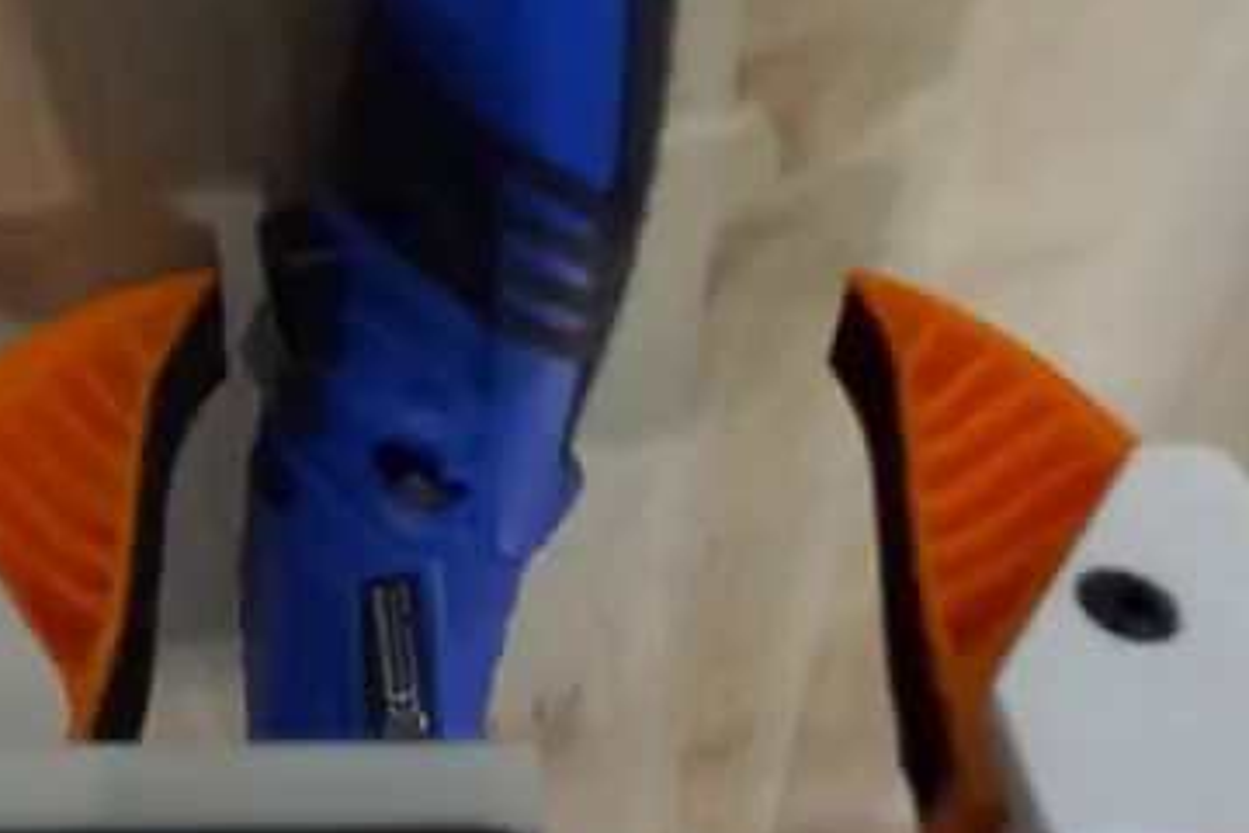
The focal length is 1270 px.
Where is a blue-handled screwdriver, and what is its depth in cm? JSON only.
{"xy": [459, 230], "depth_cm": 16.1}
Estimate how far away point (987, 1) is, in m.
0.215
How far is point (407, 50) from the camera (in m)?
0.153
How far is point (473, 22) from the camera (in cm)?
14.5
